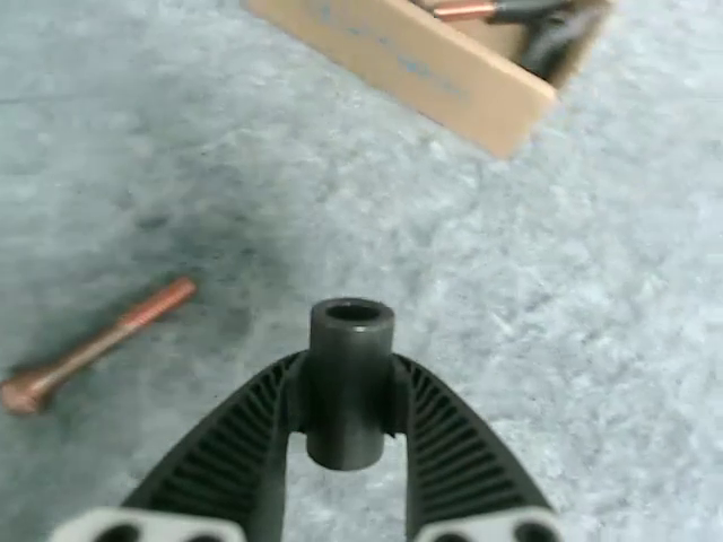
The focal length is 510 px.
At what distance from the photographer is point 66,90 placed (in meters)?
0.23

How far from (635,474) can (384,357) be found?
152 millimetres

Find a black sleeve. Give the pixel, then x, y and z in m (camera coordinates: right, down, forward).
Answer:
[350, 374], at (-0.005, 0.022, 0.111)

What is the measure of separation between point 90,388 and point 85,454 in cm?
2.3

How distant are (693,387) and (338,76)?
217 millimetres

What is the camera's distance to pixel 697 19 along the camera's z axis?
29.9 cm

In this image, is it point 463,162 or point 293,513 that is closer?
point 293,513

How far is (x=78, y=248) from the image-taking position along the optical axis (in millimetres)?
206

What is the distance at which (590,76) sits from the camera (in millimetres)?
273

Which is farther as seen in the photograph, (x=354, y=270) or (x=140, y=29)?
(x=140, y=29)

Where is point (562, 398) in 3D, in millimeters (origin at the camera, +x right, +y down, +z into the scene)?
(78, 53, 214)

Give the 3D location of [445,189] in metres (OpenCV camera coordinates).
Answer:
(0.033, -0.039, 0.239)

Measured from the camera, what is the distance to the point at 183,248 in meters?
0.21

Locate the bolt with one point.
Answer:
(96,343)

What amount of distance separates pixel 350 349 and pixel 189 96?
0.18 meters

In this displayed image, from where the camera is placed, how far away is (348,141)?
0.786ft

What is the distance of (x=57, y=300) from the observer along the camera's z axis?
0.20 metres

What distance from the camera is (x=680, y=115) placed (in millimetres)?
273

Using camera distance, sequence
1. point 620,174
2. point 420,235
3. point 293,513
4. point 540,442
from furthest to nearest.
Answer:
point 620,174, point 420,235, point 540,442, point 293,513
